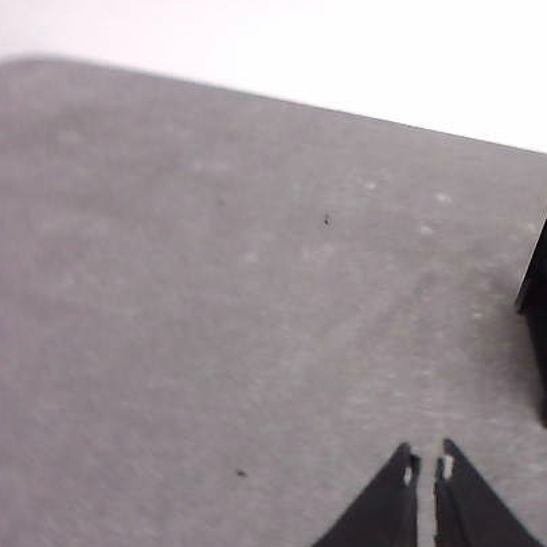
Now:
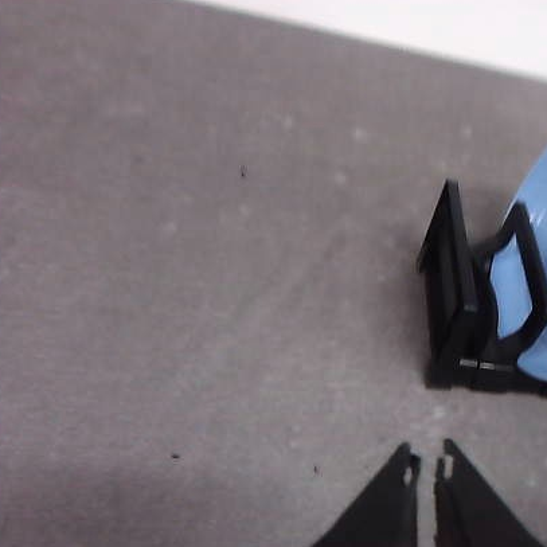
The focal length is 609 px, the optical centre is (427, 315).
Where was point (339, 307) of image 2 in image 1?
[432, 338]
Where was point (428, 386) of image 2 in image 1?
[545, 425]
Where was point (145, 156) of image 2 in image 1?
[228, 200]
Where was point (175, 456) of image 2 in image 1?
[240, 473]
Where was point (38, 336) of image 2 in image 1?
[94, 340]
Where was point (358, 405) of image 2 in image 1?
[462, 436]
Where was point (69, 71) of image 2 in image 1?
[160, 136]
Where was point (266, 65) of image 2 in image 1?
[349, 145]
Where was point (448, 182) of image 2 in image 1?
out of view
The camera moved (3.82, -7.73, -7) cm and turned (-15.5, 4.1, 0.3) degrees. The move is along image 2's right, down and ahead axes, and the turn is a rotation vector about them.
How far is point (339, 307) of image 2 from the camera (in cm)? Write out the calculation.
Match in image 1: (432, 338)
Lens distortion: small
Without the rotation = (432, 338) rotated by (15.5, -4.1, -0.3) degrees = (387, 171)
Disparity in y = 171 − 307 = -136 px
Pixels from centre = 171 − 315 = -144 px
Depth = (focal length × move down − pixels from centre × move ahead) / disparity = (609 × (-7.73) − (-144) × (-7)) / (-136) = (-4707.57 − 1008) / (-136) = -5715.57 / (-136) = 42.0 cm
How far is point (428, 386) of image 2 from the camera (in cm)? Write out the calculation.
Match in image 1: (545, 425)
Lens distortion: small
Without the rotation = (545, 425) rotated by (15.5, -4.1, -0.3) degrees = (499, 258)
Disparity in y = 258 − 386 = -128 px
Pixels from centre = 258 − 315 = -57 px
Depth = (focal length × move down − pixels from centre × move ahead) / disparity = (609 × (-7.73) − (-57) × (-7)) / (-128) = (-4707.57 − 399) / (-128) = -5106.57 / (-128) = 39.9 cm
